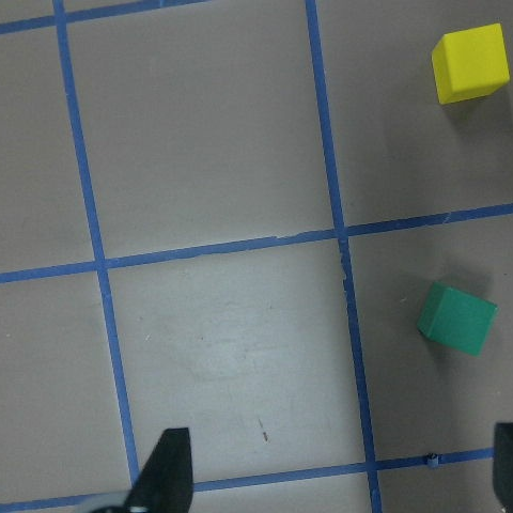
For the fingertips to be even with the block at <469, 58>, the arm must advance 0.285 m.
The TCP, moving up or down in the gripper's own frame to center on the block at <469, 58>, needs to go 0.197 m up.
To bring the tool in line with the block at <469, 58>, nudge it right.
